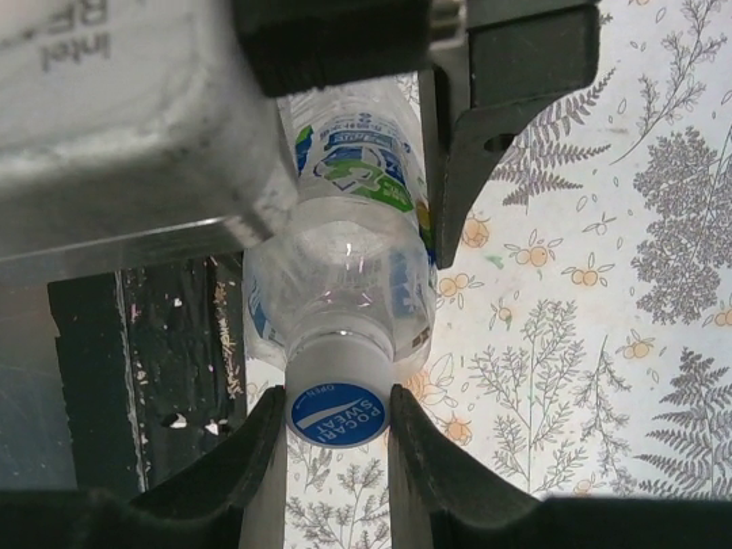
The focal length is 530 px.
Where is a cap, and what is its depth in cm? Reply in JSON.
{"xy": [339, 372], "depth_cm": 13.3}
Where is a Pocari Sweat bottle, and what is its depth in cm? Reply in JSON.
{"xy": [339, 289], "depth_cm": 15.6}
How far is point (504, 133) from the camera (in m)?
0.128
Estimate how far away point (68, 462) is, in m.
0.416
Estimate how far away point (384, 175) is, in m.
0.175
